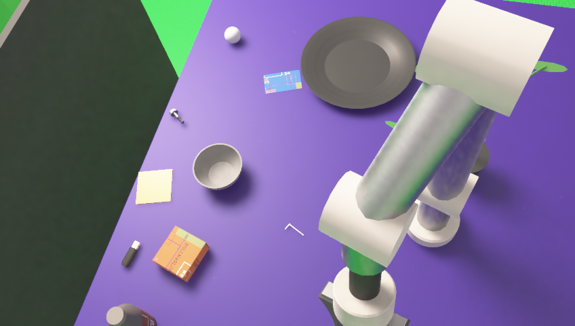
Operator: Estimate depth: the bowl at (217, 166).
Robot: 1.14 m
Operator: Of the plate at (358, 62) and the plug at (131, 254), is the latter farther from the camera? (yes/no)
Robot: No
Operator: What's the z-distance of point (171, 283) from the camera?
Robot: 1.03 m
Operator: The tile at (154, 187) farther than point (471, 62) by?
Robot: 0.72 m
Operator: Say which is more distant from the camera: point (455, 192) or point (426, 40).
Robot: Point (455, 192)
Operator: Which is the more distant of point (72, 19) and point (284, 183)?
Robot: Point (72, 19)
